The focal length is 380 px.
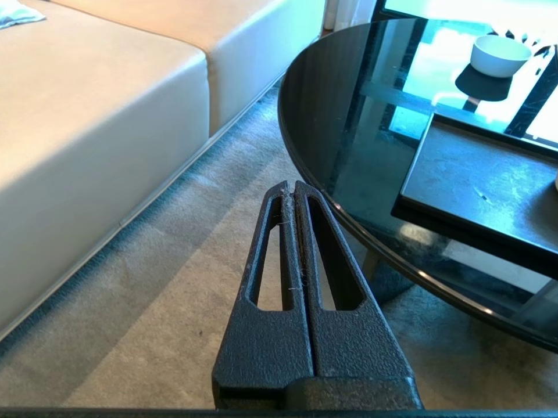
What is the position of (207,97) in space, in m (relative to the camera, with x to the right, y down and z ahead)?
(-0.193, -0.297, 1.021)

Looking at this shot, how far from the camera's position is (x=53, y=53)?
2.647 feet

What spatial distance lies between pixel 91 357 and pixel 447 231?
742 mm

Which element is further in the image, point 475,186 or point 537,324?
point 475,186

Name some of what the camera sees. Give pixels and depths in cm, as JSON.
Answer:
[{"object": "carpet", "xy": [166, 278], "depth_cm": 94.8}]

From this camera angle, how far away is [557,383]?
0.845m

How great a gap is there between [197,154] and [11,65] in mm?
495

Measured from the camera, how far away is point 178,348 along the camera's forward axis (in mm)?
825

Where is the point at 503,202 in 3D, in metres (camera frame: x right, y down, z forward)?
(0.321, -0.009, 0.564)

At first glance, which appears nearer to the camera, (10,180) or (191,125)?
(10,180)

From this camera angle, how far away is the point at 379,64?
858mm

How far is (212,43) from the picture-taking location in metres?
0.958

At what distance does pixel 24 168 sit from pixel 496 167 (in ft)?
2.410

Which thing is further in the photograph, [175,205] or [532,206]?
[175,205]

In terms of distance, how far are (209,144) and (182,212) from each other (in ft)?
0.740

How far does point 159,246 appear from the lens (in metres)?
1.020

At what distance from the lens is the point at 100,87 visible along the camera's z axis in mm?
733

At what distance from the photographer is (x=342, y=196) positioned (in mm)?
559
